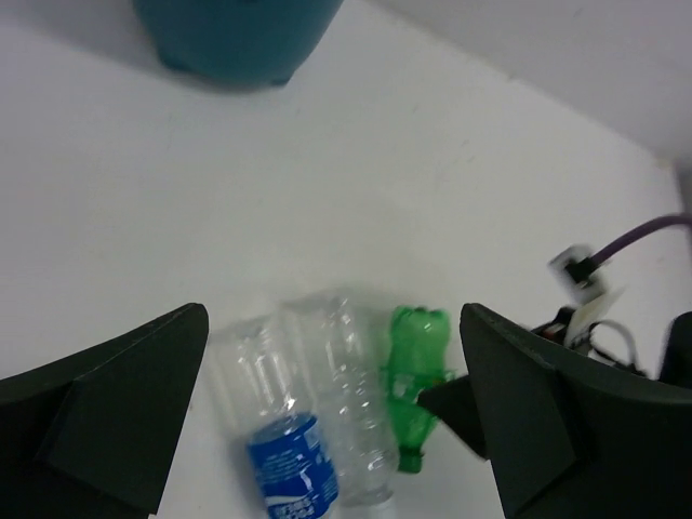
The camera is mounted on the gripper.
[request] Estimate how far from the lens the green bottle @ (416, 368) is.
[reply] 40.5 centimetres
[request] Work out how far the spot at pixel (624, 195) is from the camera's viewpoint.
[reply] 72.8 centimetres
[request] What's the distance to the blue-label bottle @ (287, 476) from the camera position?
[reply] 31.8 centimetres
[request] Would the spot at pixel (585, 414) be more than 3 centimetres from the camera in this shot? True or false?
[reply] true
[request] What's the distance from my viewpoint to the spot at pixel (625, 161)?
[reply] 75.9 centimetres
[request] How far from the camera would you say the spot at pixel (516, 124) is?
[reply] 65.0 centimetres
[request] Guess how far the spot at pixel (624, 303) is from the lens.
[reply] 64.7 centimetres
